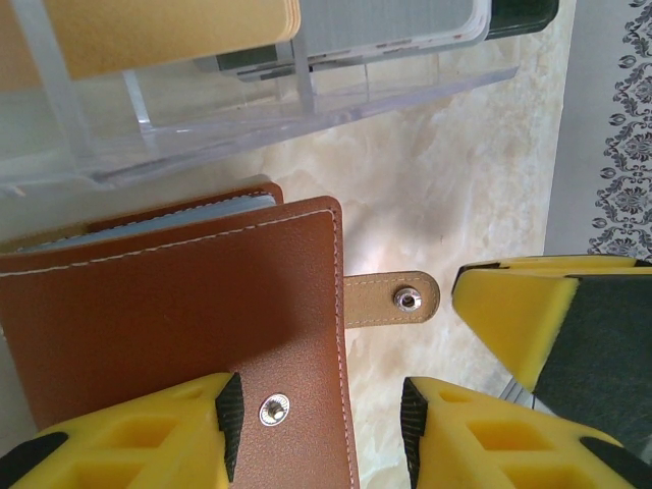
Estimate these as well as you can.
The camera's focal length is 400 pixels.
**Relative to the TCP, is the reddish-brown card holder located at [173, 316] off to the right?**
No

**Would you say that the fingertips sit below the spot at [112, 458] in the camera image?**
No

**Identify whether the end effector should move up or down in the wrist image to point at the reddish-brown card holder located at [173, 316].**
Up

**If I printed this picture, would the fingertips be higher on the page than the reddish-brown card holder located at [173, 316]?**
No

